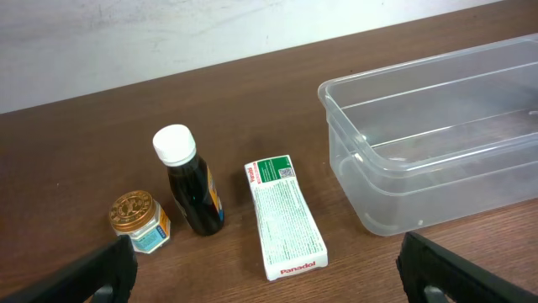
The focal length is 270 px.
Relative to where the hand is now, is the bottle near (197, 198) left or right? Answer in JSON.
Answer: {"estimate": "left"}
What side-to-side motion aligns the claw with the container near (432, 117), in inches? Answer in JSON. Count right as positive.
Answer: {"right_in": 7.7}
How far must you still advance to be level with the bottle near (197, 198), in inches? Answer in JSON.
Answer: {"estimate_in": 4.9}
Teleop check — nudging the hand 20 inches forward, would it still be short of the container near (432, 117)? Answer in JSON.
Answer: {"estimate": false}
